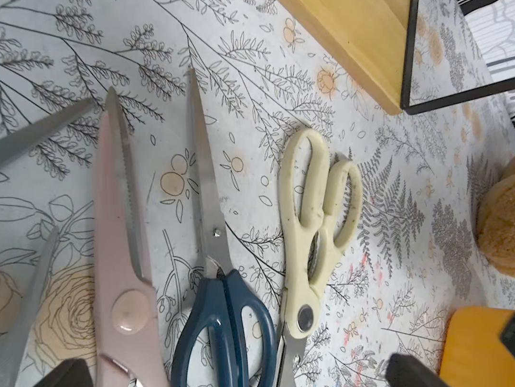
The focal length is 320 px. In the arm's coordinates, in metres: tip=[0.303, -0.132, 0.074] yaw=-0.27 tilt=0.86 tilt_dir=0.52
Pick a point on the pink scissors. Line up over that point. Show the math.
Pink scissors: at (129, 358)
Where the gripper would land: (149, 324)
Error right in the image: about -0.008 m
Error up in the image: about -0.010 m
Image right, in the arm's axes = (cos(yaw), sin(yaw)) = (cos(-0.27), sin(-0.27)) = (0.964, -0.267)
Image up, in the arm's axes = (-sin(yaw), cos(yaw)) = (0.267, 0.964)
Move = error right * image right + error up * image up = -0.008 * (0.964, -0.267) + (-0.010) * (0.267, 0.964) = (-0.010, -0.008) m
Target = tip + move = (0.303, -0.132) + (-0.010, -0.008) = (0.293, -0.140) m
Distance to move = sqrt((-0.010)^2 + (-0.008)^2) = 0.013 m
Already lined up (within 0.02 m)? 0.013 < 0.02, so yes
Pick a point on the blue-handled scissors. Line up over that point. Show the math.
Blue-handled scissors: at (222, 298)
Where the gripper would land: (149, 324)
Error right in the image: about 0.036 m
Error up in the image: about 0.007 m
Image right, in the arm's axes = (cos(yaw), sin(yaw)) = (cos(-0.27), sin(-0.27)) = (0.964, -0.267)
Image up, in the arm's axes = (-sin(yaw), cos(yaw)) = (0.267, 0.964)
Move = error right * image right + error up * image up = 0.036 * (0.964, -0.267) + 0.007 * (0.267, 0.964) = (0.037, -0.003) m
Target = tip + move = (0.303, -0.132) + (0.037, -0.003) = (0.340, -0.135) m
Distance to move = sqrt(0.037^2 + (-0.003)^2) = 0.037 m
Already lined up (within 0.02 m)? 0.037 >= 0.02, so no
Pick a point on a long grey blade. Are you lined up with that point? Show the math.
Long grey blade: at (292, 348)
Where the gripper would land: (149, 324)
Error right in the image: about 0.092 m
Error up in the image: about -0.029 m
Image right, in the arm's axes = (cos(yaw), sin(yaw)) = (cos(-0.27), sin(-0.27)) = (0.964, -0.267)
Image up, in the arm's axes = (-sin(yaw), cos(yaw)) = (0.267, 0.964)
Move = error right * image right + error up * image up = 0.092 * (0.964, -0.267) + (-0.029) * (0.267, 0.964) = (0.081, -0.053) m
Target = tip + move = (0.303, -0.132) + (0.081, -0.053) = (0.384, -0.185) m
Distance to move = sqrt(0.081^2 + (-0.053)^2) = 0.097 m
Lined up (within 0.02 m)? 0.097 >= 0.02, so no
